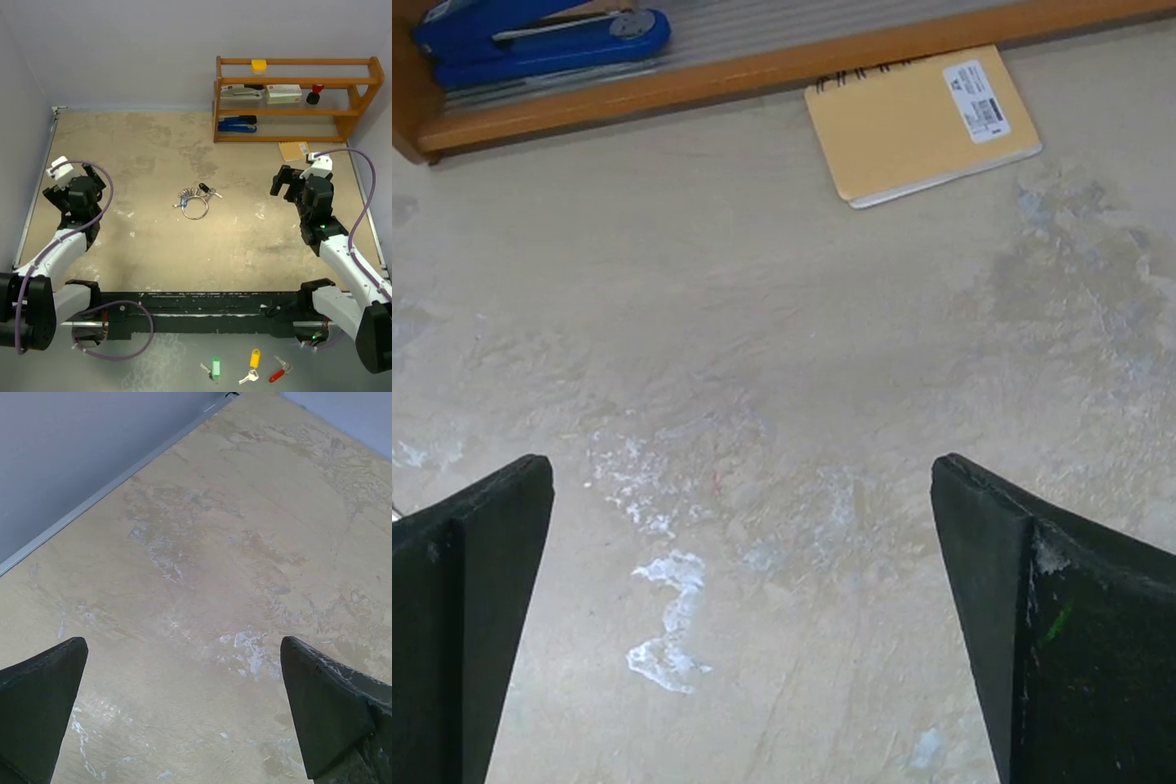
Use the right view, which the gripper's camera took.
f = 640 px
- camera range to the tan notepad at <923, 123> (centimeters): 33.7
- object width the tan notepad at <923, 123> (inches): 4.1
